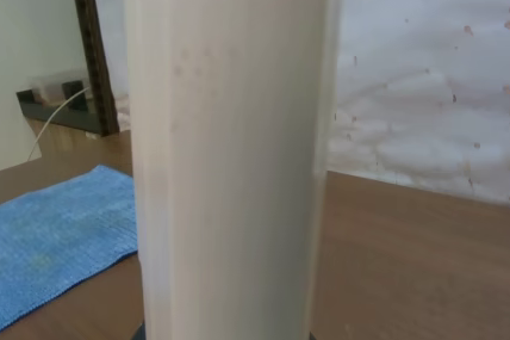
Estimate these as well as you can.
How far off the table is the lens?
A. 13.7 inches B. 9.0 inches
B. 9.0 inches

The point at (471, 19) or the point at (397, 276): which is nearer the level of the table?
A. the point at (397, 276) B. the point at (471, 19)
A. the point at (397, 276)

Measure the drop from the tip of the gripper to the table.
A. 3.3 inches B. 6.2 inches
B. 6.2 inches

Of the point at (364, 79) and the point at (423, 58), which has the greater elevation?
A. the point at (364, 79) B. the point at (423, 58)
B. the point at (423, 58)

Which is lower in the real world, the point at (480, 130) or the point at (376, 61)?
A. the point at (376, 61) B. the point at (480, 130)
B. the point at (480, 130)

